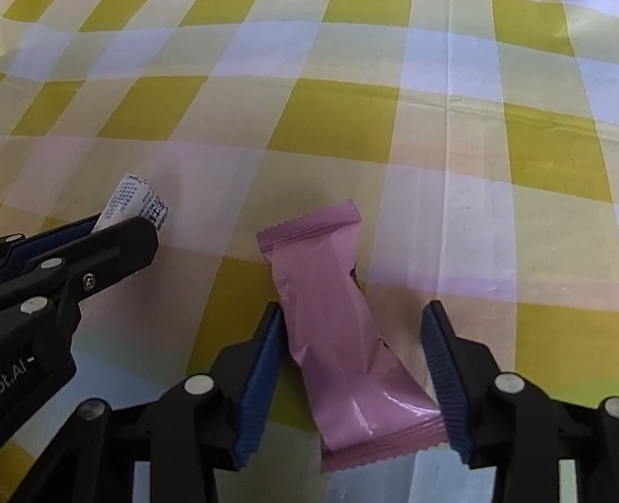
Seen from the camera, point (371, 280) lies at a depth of 13.8 cm.
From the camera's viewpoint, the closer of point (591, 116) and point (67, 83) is point (591, 116).
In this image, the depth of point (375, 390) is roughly 9.9 cm.
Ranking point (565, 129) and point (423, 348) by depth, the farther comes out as point (565, 129).
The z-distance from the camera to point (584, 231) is 13.4 cm.
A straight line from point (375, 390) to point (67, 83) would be 29.9 cm long.
